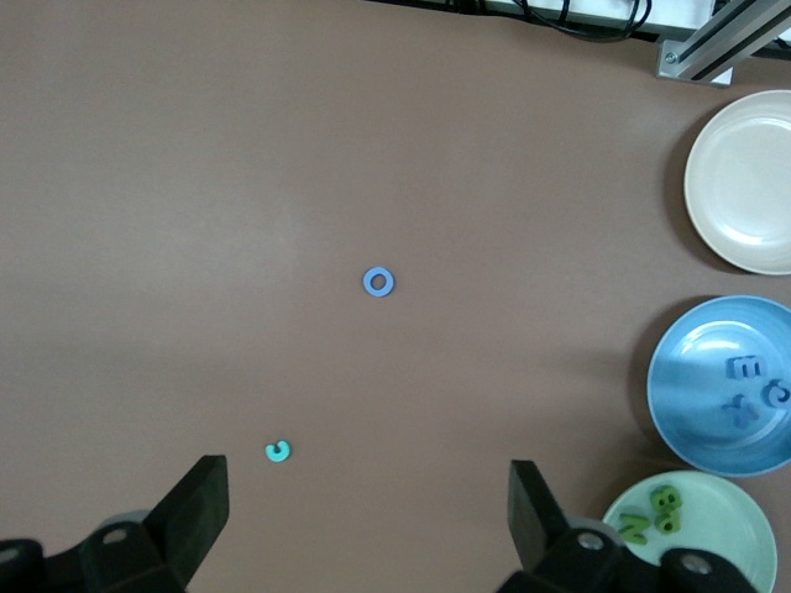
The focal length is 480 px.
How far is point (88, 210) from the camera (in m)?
0.54
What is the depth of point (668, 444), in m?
0.52
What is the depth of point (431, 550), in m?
0.54
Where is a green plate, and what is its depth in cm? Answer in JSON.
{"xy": [723, 521], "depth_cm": 53.3}
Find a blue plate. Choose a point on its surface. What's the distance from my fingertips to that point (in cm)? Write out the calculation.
Where the fingertips would meet: at (369, 482), depth ≈ 16.4 cm
Blue plate: at (721, 363), depth ≈ 53.4 cm
Forward = object depth − fingertip depth = 53.4 − 16.4 = 37.0 cm
Right of the fingertips ≈ 37.2 cm
Down from the fingertips ≈ 0.8 cm
Distance = √(forward² + right² + down²) = √(37.0² + 37.2² + 0.8²) = 52.5 cm
